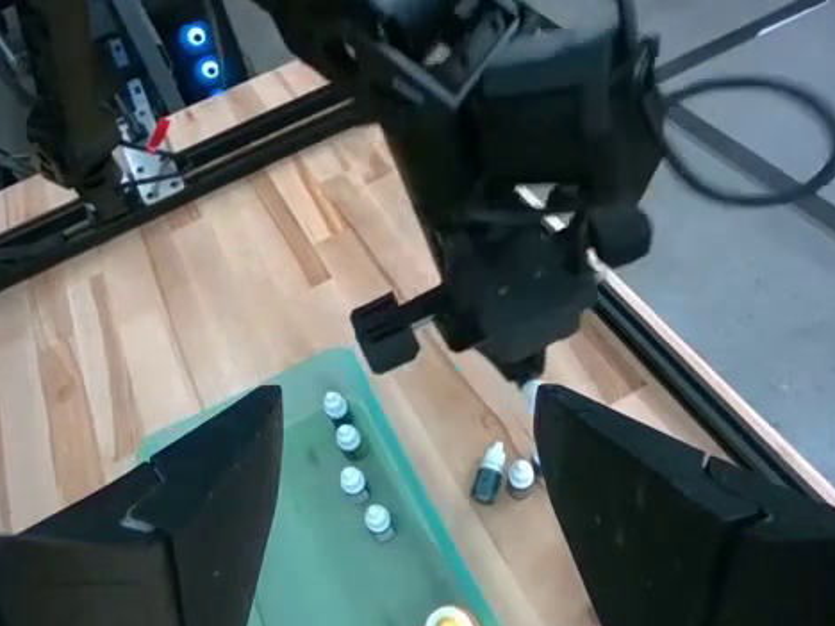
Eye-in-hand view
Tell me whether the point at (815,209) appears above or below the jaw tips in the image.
above
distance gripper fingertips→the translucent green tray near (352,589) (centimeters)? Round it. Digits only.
36
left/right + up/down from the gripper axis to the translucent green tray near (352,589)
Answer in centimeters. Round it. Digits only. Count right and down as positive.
-2, 28
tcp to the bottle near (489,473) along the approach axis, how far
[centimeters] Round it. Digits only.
27
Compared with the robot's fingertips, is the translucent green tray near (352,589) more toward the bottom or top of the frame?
bottom
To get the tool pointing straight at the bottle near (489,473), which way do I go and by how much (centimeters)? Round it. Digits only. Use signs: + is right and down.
8, 21
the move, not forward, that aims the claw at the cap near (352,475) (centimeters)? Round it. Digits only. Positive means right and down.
-2, 20
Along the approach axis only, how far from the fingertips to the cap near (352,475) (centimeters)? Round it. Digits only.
27
